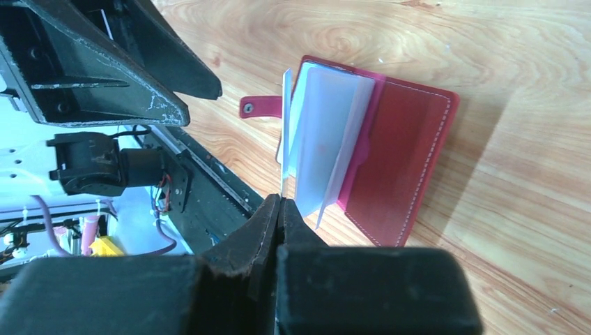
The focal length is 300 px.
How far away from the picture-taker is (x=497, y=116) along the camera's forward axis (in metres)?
0.165

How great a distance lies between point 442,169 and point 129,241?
27.73 inches

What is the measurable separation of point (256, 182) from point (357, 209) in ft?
0.467

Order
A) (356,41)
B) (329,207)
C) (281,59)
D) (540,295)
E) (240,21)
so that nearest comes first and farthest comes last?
(540,295)
(356,41)
(329,207)
(281,59)
(240,21)

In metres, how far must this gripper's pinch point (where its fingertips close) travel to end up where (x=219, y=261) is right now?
0.080

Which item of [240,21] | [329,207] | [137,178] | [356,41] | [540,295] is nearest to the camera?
[540,295]

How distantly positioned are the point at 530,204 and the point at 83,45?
0.803 ft

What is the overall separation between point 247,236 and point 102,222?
947 mm

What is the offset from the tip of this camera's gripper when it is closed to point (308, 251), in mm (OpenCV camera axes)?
(8, -8, -115)

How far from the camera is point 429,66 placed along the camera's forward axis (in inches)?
7.53

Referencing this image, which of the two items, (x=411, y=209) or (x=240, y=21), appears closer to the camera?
(x=411, y=209)

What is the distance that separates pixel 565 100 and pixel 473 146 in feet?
0.148

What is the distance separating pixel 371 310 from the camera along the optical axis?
0.098 feet

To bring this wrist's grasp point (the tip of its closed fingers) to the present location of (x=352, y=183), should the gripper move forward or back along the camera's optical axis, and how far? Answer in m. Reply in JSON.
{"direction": "forward", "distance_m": 0.072}

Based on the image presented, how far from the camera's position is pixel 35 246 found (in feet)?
3.815

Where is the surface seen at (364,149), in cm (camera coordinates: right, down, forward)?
(5.1, -1.1, 21.1)

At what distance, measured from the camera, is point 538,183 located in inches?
6.03

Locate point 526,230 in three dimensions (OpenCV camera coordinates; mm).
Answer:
(124, 34, 157)

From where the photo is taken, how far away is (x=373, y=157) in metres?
0.205

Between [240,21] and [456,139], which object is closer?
[456,139]

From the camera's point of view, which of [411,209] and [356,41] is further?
[356,41]

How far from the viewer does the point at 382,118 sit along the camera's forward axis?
7.81 inches

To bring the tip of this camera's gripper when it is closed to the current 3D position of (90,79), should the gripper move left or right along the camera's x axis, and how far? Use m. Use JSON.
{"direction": "left", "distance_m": 0.106}

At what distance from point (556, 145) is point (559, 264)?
6.0 centimetres

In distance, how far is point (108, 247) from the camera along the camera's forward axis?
2.476ft

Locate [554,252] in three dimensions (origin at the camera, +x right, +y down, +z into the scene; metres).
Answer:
(0.132, 0.044, 0.150)

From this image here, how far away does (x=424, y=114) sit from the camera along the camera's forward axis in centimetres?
17.6
